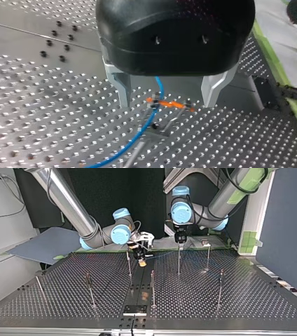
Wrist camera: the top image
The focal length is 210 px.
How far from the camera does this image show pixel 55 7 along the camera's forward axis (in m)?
0.45

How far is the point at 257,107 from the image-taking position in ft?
1.52

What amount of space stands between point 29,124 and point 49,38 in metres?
0.18

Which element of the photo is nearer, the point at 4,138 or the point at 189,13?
the point at 189,13

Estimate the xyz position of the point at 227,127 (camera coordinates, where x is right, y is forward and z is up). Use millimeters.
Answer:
(143, 398, -73)

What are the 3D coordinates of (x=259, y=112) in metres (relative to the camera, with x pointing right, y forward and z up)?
(0.230, 0.453, -0.052)

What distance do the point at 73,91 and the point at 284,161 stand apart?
0.39 m

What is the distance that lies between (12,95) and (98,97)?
120 millimetres

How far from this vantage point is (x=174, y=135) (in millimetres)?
350

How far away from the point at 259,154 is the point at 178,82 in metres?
0.20

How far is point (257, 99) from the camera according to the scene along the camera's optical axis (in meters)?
0.48

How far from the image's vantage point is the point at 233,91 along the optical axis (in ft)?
1.55

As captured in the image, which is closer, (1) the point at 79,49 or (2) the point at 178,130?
(2) the point at 178,130

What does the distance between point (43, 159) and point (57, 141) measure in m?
0.03

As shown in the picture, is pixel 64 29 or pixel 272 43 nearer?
pixel 64 29

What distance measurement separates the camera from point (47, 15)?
428mm

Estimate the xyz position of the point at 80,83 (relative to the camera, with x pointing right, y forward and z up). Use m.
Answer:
(-0.117, 0.356, 0.008)

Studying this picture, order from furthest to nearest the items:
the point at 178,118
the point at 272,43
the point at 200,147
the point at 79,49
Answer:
the point at 272,43
the point at 79,49
the point at 178,118
the point at 200,147

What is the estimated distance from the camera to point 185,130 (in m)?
0.37

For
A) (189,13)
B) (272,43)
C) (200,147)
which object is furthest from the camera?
(272,43)

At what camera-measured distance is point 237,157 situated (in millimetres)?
362

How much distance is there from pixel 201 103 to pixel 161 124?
0.350ft

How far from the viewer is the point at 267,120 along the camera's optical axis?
0.45 meters
